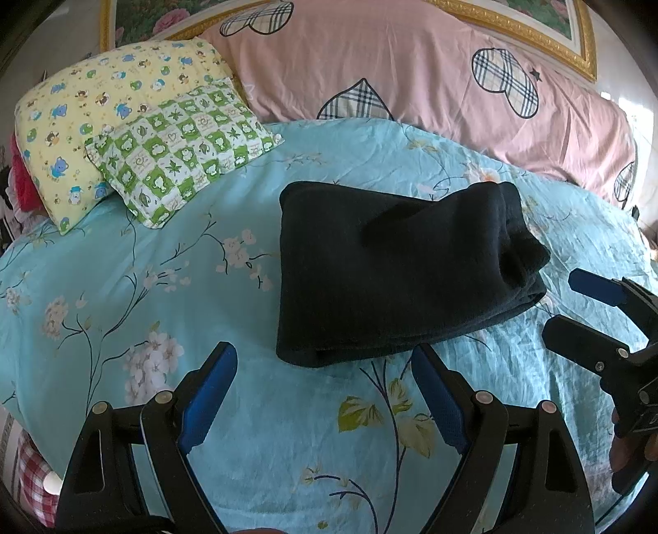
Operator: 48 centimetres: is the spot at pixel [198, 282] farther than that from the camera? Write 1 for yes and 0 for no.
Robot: 0
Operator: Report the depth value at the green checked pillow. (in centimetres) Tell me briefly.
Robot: 33 centimetres or so.
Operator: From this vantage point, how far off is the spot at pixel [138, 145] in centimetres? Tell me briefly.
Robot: Roughly 28 centimetres.
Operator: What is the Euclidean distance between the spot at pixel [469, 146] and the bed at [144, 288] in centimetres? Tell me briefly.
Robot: Around 65 centimetres.
